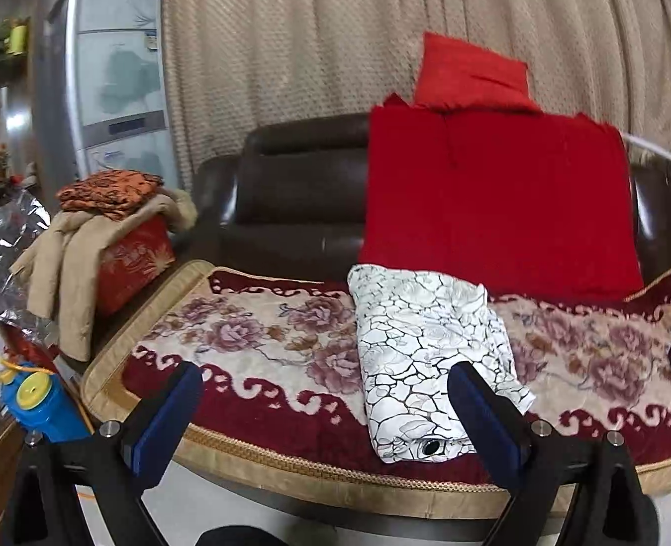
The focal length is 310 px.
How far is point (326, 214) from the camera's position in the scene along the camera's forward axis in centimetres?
94.6

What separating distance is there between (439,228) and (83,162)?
128.3cm

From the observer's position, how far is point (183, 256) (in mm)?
934

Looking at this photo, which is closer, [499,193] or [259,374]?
[259,374]

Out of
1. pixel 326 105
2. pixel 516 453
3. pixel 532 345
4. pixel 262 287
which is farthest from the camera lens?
pixel 326 105

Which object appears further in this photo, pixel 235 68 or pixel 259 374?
pixel 235 68

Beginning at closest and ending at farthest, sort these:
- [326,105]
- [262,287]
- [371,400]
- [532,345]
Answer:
1. [371,400]
2. [532,345]
3. [262,287]
4. [326,105]

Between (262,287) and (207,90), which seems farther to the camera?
(207,90)

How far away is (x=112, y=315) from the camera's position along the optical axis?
665 millimetres

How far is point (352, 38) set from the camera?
922 millimetres

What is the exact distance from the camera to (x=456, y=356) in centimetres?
39.8

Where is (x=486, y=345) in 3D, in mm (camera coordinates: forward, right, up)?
(416, 232, -109)

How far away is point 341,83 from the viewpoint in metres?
1.02

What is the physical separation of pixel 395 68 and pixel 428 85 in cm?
18.8

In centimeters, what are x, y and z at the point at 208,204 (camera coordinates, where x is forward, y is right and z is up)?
(114.0, -51.2, 28.2)

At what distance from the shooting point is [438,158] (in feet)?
2.74

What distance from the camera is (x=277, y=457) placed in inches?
16.32

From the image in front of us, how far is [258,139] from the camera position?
1.04 metres

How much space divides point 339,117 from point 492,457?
1087mm

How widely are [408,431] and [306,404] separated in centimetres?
20.2

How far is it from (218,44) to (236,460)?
1483 mm

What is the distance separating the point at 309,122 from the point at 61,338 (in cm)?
102.8

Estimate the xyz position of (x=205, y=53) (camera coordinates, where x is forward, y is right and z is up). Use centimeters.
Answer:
(101.9, -56.7, 99.2)
